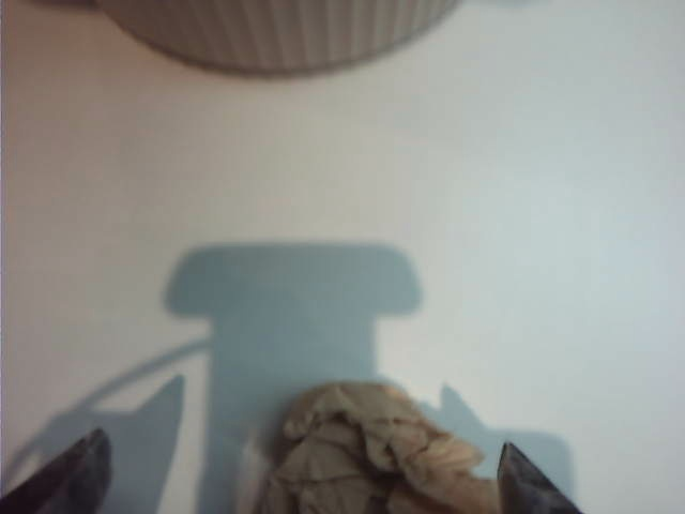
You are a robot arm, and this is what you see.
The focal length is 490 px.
### Let me know the depth of pixel <306, 496>. Reply in plain English.
Approximately 131 millimeters.

### Can you tell how far pixel <514, 133> is from the camera? Reply in plain English.
Its depth is about 185 millimeters.

### Distance of pixel <426, 402> relative to pixel <306, 496>? Reply in plain English.
Straight line: 47 millimeters.

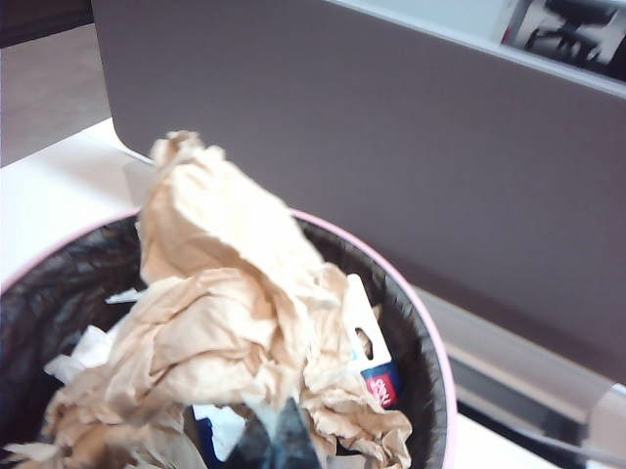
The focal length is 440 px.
### Let me know the depth of pixel <33, 338>. Reply in plain English.
Approximately 240 millimeters.

### Can you tell how far pixel <187, 330> is from the camera? Reply in plain English.
Its depth is about 97 millimeters.

### Distance of pixel <104, 237> relative to pixel <539, 446>? Reply in plain English.
Straight line: 484 millimeters.

